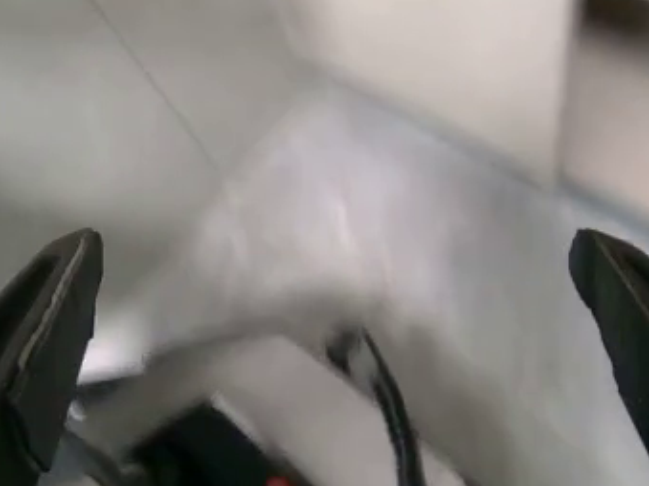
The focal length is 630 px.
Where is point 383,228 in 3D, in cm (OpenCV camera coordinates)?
(8.4, -2.0, 91.5)

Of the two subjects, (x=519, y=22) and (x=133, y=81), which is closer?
(x=519, y=22)

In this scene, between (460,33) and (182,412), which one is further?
(182,412)

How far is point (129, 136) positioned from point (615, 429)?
0.68 meters

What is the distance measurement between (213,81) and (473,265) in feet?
1.39

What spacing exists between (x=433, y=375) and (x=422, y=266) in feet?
0.50

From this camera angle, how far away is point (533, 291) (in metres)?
0.81

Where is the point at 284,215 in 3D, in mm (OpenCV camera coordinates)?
(-64, -42, 983)

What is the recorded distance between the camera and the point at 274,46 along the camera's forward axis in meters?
0.87

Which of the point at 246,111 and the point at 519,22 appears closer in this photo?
the point at 519,22

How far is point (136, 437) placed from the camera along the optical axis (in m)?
0.73

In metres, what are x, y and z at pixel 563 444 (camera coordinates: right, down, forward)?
(0.274, 0.233, 0.728)

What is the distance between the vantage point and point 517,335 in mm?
797

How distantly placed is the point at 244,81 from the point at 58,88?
267mm

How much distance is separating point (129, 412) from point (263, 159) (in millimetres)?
441

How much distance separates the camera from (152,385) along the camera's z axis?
787 millimetres

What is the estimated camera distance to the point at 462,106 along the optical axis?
617 millimetres

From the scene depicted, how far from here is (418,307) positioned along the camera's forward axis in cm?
85.7

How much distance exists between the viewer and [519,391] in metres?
0.77

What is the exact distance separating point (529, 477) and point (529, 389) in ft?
0.34

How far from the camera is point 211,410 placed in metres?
0.74
